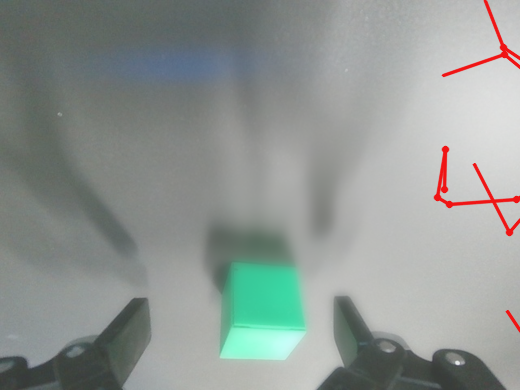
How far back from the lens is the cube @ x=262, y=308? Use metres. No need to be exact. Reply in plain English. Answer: The z-distance from the camera to the cube @ x=262, y=308 is 0.14 m.
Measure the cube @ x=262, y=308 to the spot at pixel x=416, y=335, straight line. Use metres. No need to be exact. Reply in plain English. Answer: The direct distance between the cube @ x=262, y=308 and the spot at pixel x=416, y=335 works out to 0.16 m.
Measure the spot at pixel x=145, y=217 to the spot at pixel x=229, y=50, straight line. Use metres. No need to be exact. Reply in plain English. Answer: The segment joining the spot at pixel x=145, y=217 and the spot at pixel x=229, y=50 has a length of 0.08 m.
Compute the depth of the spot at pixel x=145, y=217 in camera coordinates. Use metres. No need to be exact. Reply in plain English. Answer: The z-distance from the camera to the spot at pixel x=145, y=217 is 0.13 m.
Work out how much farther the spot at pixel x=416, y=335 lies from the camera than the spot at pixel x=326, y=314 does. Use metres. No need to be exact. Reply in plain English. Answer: The spot at pixel x=416, y=335 is more remote from the camera than the spot at pixel x=326, y=314 by 0.03 m.
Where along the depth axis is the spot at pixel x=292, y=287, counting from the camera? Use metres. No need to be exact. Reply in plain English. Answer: From the lens, the spot at pixel x=292, y=287 is about 0.15 m away.
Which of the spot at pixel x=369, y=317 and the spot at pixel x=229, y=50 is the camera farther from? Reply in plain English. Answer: Between the spot at pixel x=369, y=317 and the spot at pixel x=229, y=50, the one lying at greater depth is the spot at pixel x=369, y=317.
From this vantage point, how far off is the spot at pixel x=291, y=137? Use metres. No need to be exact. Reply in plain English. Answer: In camera coordinates, the spot at pixel x=291, y=137 has a depth of 0.11 m.
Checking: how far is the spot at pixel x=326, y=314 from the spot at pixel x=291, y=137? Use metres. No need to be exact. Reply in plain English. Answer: A straight line from the spot at pixel x=326, y=314 to the spot at pixel x=291, y=137 would be 0.14 m long.
